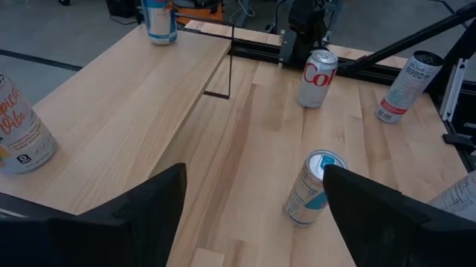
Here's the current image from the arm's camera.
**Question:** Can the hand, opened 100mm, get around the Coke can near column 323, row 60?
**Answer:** yes

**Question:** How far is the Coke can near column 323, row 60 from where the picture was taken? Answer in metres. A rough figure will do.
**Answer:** approximately 0.49m

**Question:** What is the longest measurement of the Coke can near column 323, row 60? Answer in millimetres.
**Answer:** approximately 129mm

